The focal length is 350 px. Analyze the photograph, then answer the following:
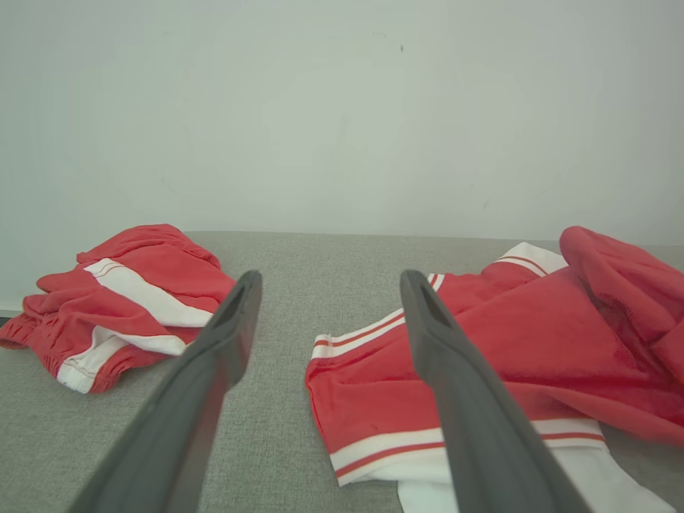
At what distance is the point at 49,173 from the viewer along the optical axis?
59.5 cm

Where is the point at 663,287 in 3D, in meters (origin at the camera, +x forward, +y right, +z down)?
(0.249, 0.233, 0.022)

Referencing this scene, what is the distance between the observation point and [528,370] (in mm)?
231

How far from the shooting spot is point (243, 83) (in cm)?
54.9

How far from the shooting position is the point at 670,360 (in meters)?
0.23

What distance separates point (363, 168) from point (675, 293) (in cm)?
45.3

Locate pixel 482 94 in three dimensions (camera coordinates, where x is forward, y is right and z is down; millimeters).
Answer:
(565, 225, -260)

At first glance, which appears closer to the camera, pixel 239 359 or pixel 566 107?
pixel 239 359

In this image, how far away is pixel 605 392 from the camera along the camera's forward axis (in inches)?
8.92

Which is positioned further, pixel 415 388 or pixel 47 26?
pixel 47 26

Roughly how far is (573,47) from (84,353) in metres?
0.73

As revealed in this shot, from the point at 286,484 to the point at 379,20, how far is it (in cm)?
59.3

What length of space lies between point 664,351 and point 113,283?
0.41m

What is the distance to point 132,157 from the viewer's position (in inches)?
23.18

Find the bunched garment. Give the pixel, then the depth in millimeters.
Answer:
[127, 299], 234 millimeters

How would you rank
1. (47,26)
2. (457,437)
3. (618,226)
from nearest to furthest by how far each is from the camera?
1. (457,437)
2. (47,26)
3. (618,226)

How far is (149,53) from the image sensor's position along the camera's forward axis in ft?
1.73

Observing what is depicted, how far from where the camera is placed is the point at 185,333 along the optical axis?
24.7cm

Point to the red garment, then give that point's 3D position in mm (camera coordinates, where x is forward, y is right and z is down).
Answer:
[526,341], at (249, 133, 62)
